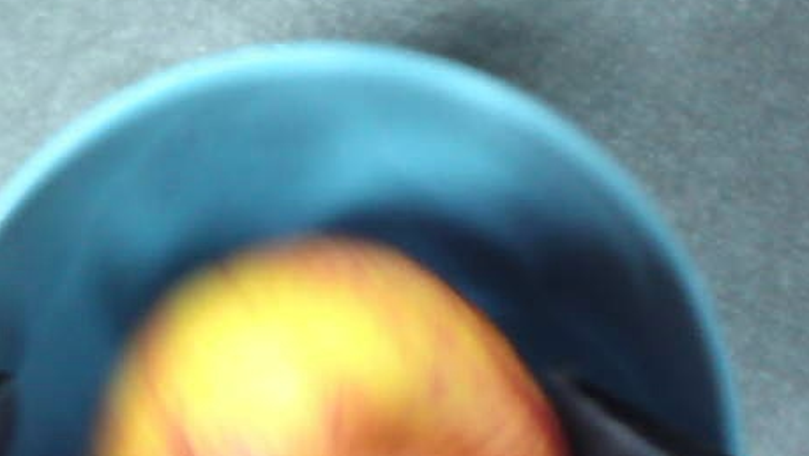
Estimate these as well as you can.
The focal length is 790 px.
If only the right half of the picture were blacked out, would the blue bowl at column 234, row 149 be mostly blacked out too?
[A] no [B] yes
[A]
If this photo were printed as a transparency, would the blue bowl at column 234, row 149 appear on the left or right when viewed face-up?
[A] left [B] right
[A]
